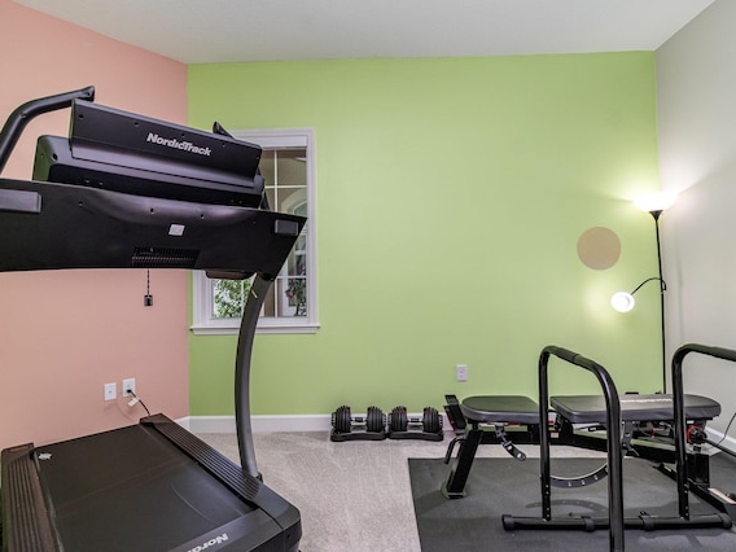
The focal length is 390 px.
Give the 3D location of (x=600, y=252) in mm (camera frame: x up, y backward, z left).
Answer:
(185, -2969, -1791)

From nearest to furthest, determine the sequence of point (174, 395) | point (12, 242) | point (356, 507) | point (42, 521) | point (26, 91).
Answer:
point (12, 242) < point (42, 521) < point (356, 507) < point (26, 91) < point (174, 395)

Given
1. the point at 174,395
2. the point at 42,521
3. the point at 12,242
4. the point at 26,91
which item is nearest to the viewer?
the point at 12,242

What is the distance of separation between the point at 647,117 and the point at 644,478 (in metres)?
2.57

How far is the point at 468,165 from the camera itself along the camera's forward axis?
9.86 feet

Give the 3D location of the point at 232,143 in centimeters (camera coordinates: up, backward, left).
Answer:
(44, -129, 45)

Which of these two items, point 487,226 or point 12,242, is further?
point 487,226

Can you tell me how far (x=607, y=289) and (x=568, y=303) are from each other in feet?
1.05

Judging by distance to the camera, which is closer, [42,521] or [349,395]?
[42,521]

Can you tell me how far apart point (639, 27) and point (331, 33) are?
2.16m

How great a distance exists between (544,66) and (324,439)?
327 centimetres

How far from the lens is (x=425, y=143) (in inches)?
119

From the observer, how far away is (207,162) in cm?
128

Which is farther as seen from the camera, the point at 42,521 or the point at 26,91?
the point at 26,91

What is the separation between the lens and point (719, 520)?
5.72 ft

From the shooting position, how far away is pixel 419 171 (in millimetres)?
3010

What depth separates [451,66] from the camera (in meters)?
3.00

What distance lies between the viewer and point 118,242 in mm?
1135

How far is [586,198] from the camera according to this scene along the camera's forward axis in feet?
9.78

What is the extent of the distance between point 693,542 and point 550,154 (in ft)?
8.11

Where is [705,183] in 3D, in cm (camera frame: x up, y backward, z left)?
(63, -262, -230)

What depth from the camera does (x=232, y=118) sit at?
3.01 m

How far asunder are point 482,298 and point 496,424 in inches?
46.9
